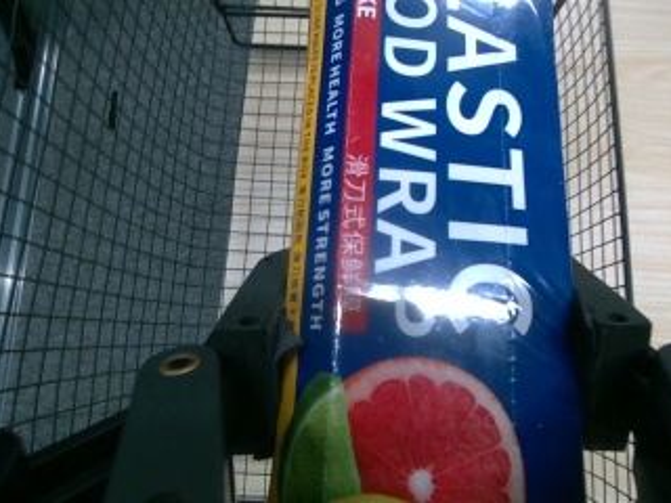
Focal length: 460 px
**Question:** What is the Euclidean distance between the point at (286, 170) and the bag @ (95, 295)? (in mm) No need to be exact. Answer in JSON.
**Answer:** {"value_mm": null}

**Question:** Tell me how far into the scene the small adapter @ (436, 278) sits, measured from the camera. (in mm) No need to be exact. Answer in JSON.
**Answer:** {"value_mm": null}

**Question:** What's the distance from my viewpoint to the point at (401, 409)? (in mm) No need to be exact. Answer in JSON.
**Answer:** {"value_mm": 71}

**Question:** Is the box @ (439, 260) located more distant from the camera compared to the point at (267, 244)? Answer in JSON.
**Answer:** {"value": false}

